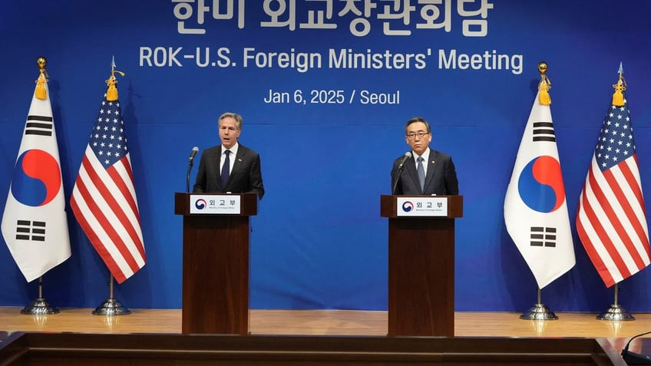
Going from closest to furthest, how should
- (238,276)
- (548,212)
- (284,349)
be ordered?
(284,349), (238,276), (548,212)

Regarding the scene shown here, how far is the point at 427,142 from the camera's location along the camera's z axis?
37.2 feet

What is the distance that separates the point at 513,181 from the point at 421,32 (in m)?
1.45

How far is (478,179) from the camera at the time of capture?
14070 millimetres

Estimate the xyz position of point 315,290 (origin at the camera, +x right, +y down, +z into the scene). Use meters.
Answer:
(-0.09, 0.88, 14.20)

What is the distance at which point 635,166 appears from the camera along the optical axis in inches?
524

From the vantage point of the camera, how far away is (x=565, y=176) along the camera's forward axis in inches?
554

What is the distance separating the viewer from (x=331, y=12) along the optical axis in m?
14.0

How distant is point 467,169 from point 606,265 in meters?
1.46

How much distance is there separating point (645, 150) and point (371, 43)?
2375mm

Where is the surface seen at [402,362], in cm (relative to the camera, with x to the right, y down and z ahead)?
(31, 73, 701)

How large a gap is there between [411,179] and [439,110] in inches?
113

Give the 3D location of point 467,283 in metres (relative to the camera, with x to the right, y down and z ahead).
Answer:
(1.17, 0.82, 14.16)

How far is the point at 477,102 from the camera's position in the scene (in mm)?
13992

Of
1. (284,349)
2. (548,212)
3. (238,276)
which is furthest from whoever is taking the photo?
(548,212)

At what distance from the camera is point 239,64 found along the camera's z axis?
14.1m

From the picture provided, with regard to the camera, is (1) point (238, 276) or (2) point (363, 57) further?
(2) point (363, 57)

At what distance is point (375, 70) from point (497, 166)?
1.27 meters

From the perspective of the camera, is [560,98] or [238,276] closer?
[238,276]

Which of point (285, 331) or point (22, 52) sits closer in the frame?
point (285, 331)

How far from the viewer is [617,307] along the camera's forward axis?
44.2 ft

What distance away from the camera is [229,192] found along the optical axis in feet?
37.4

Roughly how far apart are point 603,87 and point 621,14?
0.61m
